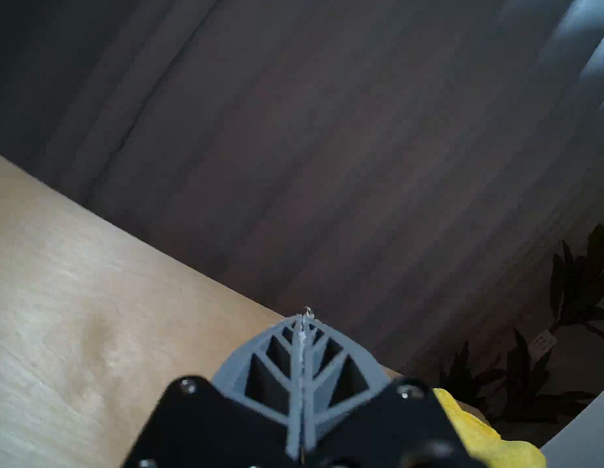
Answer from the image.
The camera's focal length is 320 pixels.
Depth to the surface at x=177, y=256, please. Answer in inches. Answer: 39.6
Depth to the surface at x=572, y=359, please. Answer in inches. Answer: 44.0
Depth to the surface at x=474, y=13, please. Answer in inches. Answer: 34.2
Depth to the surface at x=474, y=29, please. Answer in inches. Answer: 35.0
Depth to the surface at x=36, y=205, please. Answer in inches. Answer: 12.2
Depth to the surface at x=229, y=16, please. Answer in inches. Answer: 29.9
